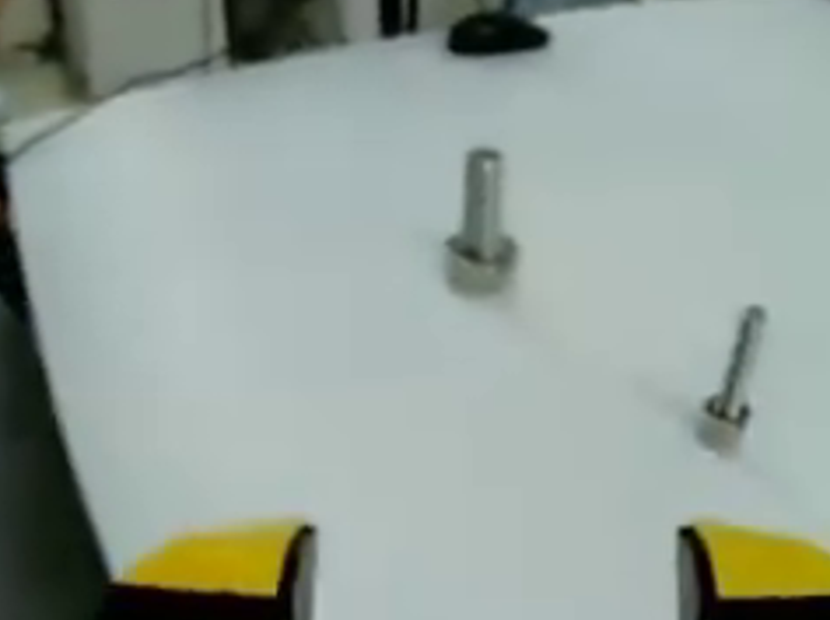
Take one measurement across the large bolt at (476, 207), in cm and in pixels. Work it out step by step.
Actual span ≈ 6.9 cm
Endpoints: (471, 152), (485, 292)
Apparent span = sqrt((485 - 471)^2 + (292 - 152)^2) = 141 px
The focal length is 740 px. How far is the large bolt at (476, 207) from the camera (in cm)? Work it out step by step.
Distance from the camera = focal length * actual span / apparent span = 740 * 6.9 / 141 = 36.2 cm
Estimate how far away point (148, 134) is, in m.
0.524
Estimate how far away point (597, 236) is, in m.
0.406
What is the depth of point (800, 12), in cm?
100.1
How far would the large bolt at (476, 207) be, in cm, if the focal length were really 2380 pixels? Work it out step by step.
Distance from the camera = focal length * actual span / apparent span = 2380 * 6.9 / 141 = 116.5 cm
